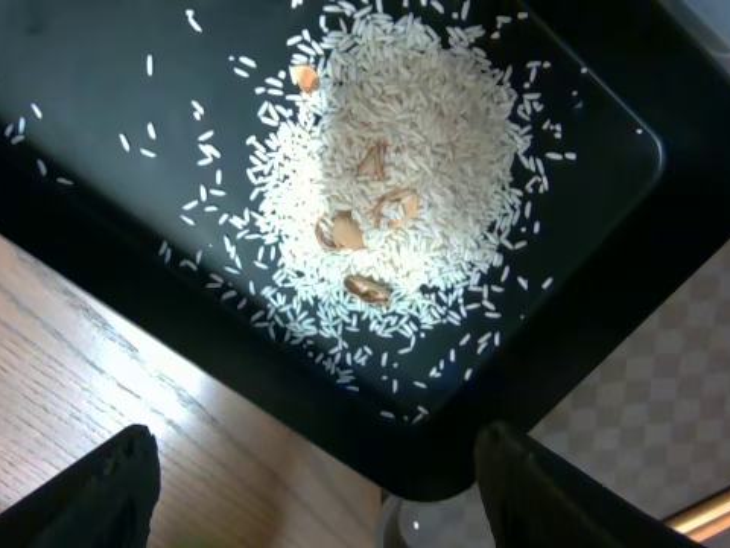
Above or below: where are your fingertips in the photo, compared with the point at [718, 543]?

Above.

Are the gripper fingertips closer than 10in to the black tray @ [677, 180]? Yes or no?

Yes.

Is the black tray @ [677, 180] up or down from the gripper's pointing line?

Up.

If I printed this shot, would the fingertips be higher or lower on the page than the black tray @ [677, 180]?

Lower.

